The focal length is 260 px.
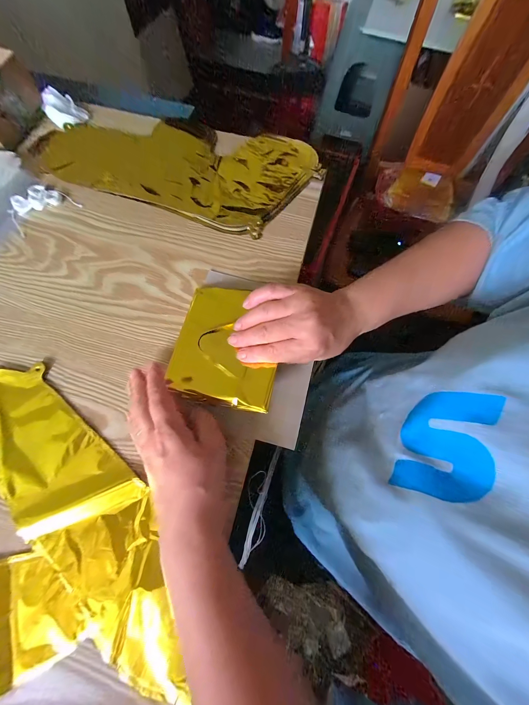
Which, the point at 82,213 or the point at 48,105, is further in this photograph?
the point at 48,105

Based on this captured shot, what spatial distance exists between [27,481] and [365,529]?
330mm

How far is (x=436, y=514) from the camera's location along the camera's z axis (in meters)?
0.160

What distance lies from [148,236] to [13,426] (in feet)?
0.939

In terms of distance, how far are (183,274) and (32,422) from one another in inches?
9.65

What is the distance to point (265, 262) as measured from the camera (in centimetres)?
36.4

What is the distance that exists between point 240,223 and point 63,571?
44.3cm

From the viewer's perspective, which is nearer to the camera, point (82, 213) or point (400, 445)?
point (400, 445)

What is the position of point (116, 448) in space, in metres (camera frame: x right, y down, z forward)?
(-0.160, 0.105, 0.282)

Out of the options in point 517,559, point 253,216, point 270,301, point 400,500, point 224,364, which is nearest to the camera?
point 517,559

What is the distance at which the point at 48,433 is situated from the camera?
284 millimetres

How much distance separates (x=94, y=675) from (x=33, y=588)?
0.300ft

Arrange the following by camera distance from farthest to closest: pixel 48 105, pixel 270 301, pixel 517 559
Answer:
pixel 48 105, pixel 270 301, pixel 517 559

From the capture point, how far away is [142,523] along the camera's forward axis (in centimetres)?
25.5

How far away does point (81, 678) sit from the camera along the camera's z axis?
22.3cm

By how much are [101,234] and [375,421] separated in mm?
441

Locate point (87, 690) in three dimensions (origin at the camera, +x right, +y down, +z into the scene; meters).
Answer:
(-0.150, 0.288, 0.221)

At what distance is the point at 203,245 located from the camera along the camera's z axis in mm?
373

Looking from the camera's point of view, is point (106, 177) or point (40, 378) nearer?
point (40, 378)

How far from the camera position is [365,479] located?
0.226 m

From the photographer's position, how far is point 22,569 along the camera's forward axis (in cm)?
24.4

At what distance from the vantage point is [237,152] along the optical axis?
1.400 ft

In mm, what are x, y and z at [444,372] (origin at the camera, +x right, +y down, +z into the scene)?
(141, 16, 203)
